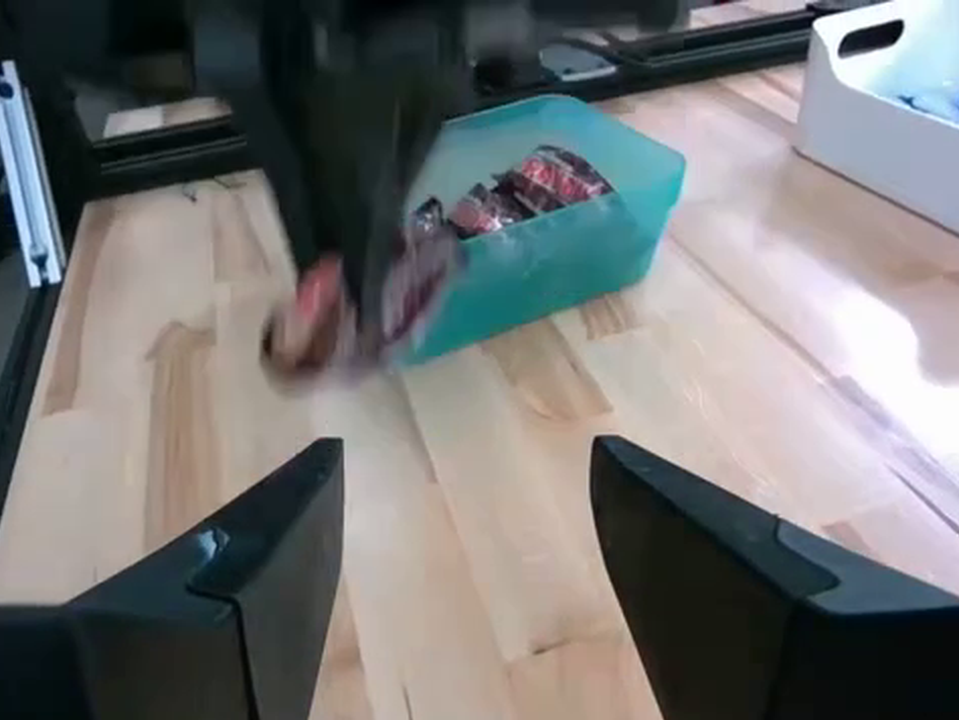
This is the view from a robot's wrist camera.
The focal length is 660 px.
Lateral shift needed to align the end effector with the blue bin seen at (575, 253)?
6.4 cm right
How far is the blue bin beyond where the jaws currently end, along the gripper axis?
about 22.6 cm
